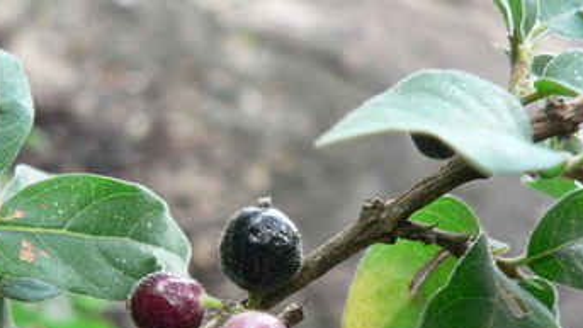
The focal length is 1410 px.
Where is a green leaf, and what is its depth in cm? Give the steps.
Location: (452, 121)
Edges: (352, 111), (565, 157)
Apparent span = √((565 − 352)² + (157 − 111)²) = 218 px
Actual span ≈ 1.9 cm
Distance from the camera = focal length × actual span ÷ apparent span = 1410 × 1.9 ÷ 218 = 12.3 cm
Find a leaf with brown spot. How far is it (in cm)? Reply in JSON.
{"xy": [85, 235], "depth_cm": 14.3}
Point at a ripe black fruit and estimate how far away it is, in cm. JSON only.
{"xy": [260, 248], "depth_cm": 14.3}
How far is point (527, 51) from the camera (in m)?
0.150
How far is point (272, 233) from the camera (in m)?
0.144
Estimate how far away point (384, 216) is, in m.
0.142
